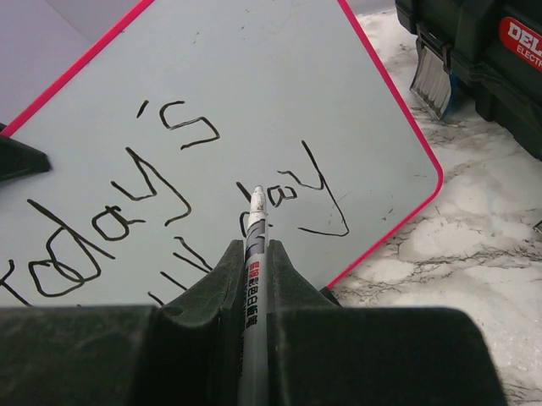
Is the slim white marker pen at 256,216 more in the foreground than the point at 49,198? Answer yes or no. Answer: yes
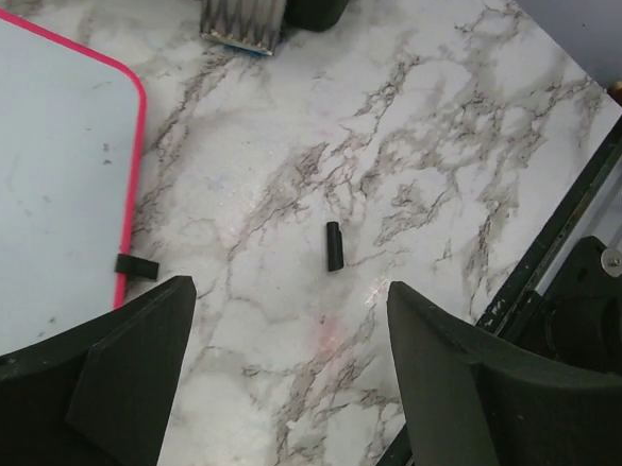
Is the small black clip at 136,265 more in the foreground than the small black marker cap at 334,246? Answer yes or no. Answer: yes
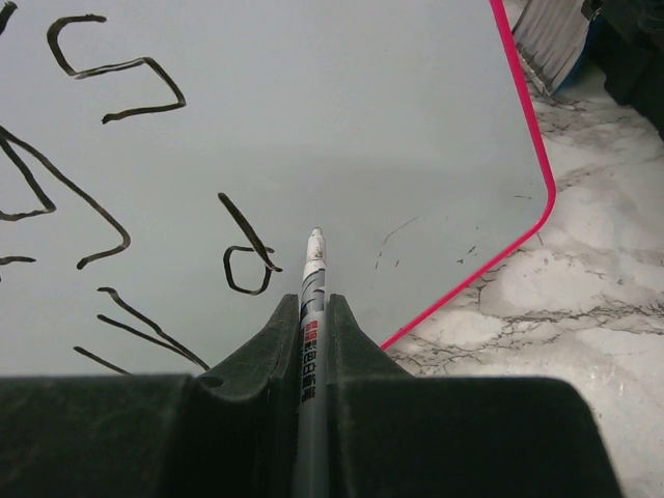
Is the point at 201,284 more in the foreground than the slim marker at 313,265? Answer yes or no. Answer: no
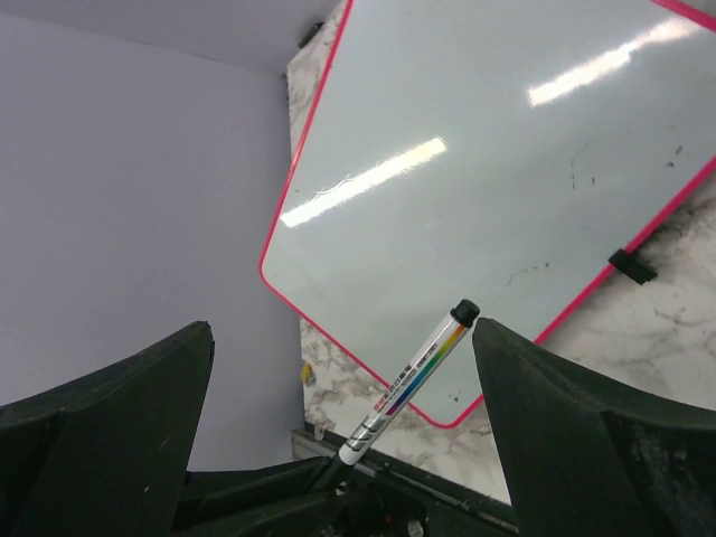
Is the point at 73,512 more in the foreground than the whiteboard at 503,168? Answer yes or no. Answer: yes
